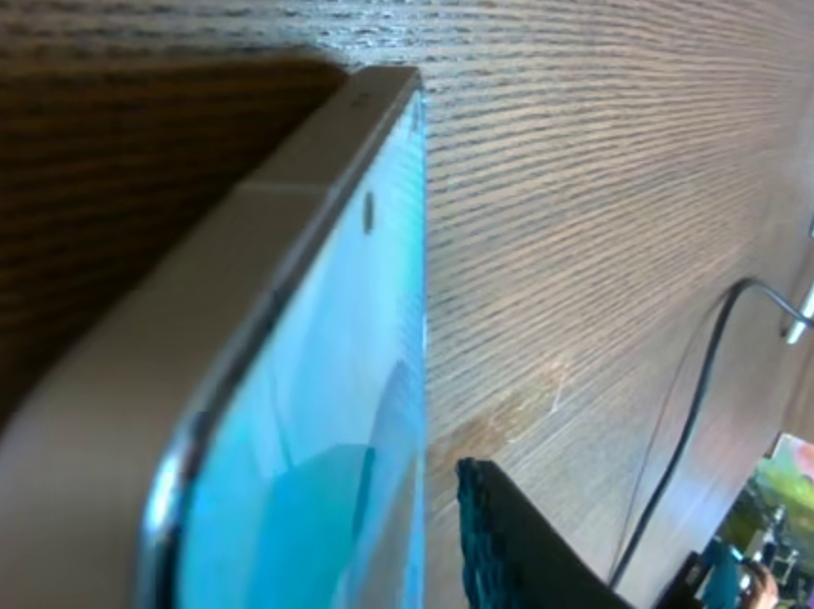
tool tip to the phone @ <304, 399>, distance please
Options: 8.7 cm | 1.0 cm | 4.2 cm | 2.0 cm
4.2 cm

